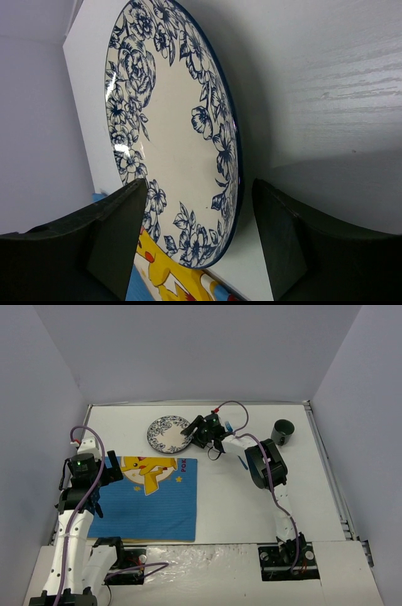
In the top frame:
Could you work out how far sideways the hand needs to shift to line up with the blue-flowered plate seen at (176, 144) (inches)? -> 0.7 inches left
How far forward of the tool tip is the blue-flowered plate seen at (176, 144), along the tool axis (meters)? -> 0.058 meters
